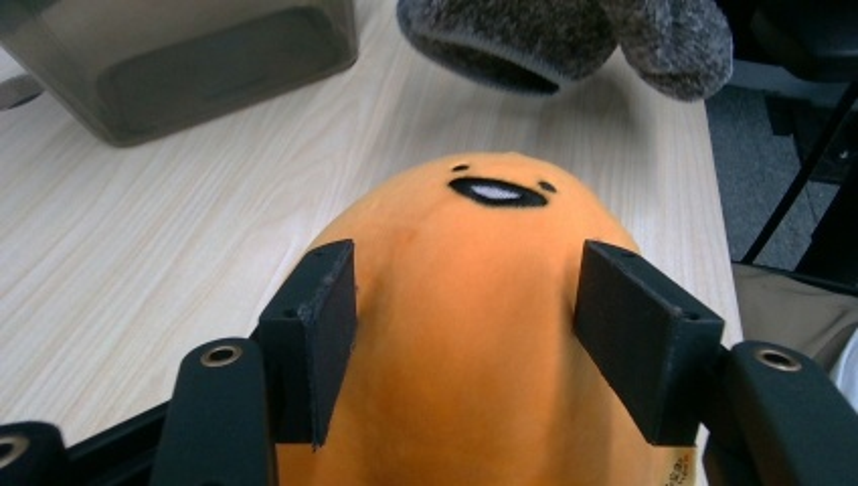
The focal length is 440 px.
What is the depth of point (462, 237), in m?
0.091
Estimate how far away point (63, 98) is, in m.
0.263
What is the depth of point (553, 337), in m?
0.083
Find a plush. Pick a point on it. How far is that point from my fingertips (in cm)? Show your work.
Where the fingertips would meet: at (469, 268), depth ~ 11.2 cm
Plush: at (525, 45), depth ~ 21.1 cm
Forward = object depth - fingertip depth = 21.1 - 11.2 = 9.9 cm
Right of the fingertips ~ 3.7 cm
Down from the fingertips ~ -10.2 cm
Straight-line distance = sqrt(forward**2 + right**2 + down**2) = sqrt(9.9**2 + 3.7**2 + (-10.2)**2) = 14.7 cm
